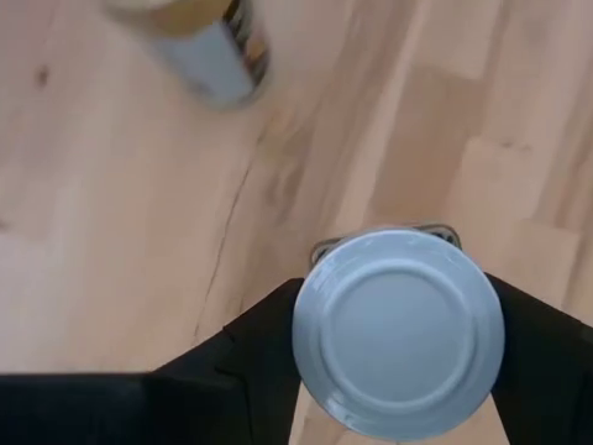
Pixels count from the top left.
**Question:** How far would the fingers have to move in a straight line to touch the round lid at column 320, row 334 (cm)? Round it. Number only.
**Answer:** 3

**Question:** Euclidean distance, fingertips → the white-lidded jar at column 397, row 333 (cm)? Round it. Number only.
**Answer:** 3

